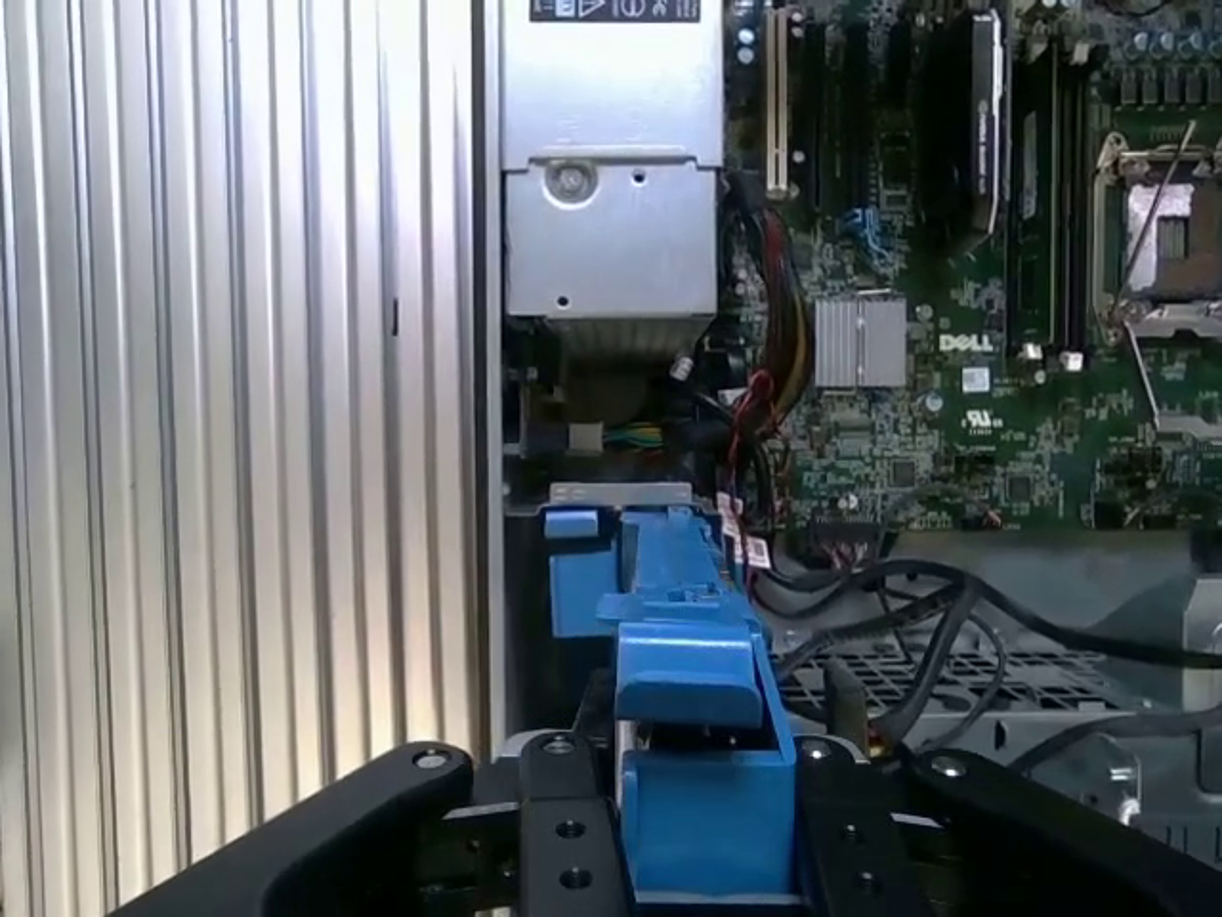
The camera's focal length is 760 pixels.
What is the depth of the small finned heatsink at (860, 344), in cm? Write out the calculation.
True size ≈ 4.6 cm
Endpoints: (860, 293), (860, 388)
Size in the image = 388 - 293 = 95 px
Distance = focal length × true size / size in the image = 760 × 4.6 / 95 = 36.8 cm
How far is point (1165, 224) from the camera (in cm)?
36.3
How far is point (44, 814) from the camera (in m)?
0.399
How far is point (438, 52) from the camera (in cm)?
38.9
